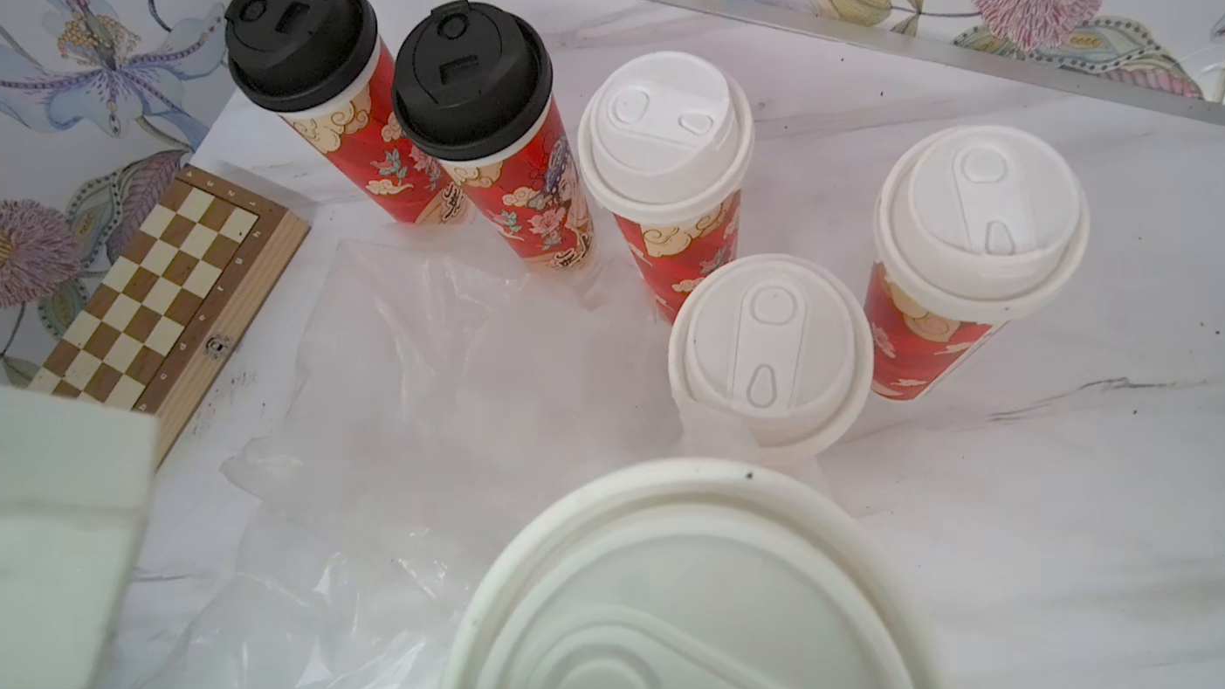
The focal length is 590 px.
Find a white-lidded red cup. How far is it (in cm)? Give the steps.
Pixel: (981, 211)
Edges: (893, 168), (1004, 323)
Span in the image = sqrt((1004 - 893)^2 + (323 - 168)^2) = 191 px
Physical span ≈ 8.3 cm
Depth = focal length * physical span / span in the image = 590 * 8.3 / 191 = 25.6 cm
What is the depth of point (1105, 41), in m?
0.47
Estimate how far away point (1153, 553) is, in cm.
36.9
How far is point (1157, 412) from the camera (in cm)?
39.1
